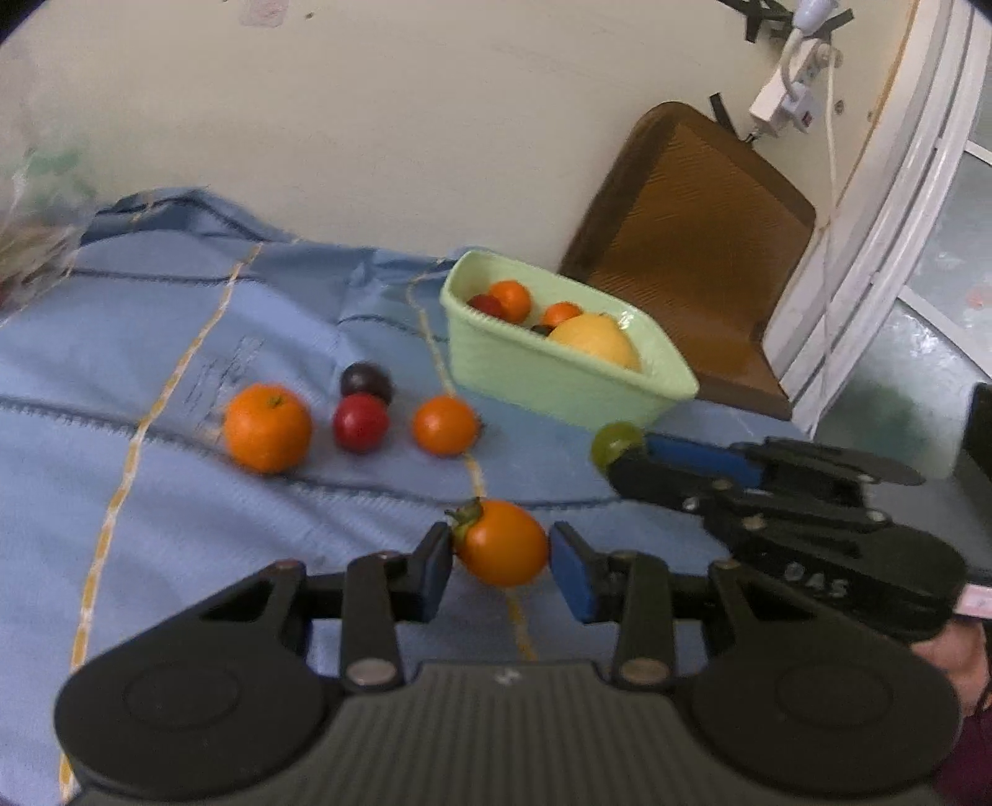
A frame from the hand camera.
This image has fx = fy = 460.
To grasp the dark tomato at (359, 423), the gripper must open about 0.9 in.
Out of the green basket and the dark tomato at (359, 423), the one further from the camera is the green basket.
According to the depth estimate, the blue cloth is 7.7 in from the camera.
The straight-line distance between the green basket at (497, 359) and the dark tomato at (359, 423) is 3.8 in.
